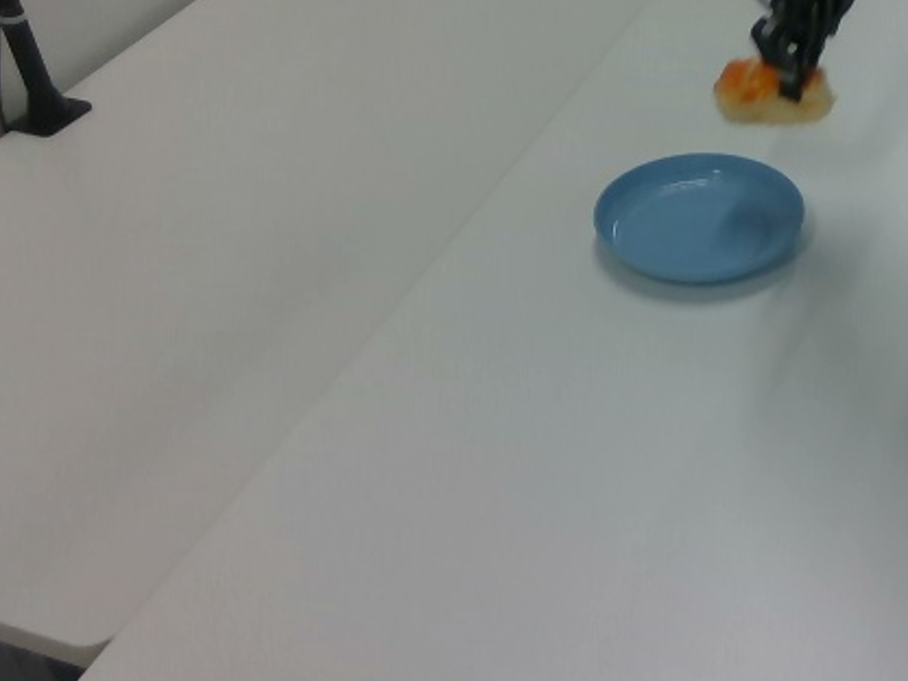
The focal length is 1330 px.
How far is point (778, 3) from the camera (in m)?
1.095
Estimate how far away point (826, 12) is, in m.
1.130
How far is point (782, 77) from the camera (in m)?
1.160
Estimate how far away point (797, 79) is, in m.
1.160
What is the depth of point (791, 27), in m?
1.113
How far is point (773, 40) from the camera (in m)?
1.086
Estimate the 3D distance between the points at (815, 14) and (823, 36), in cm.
5.2
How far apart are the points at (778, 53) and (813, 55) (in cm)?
7.9
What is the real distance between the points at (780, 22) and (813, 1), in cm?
3.4
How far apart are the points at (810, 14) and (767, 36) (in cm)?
4.6
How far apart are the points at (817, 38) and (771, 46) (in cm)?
7.7
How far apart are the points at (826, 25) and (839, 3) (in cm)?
3.3
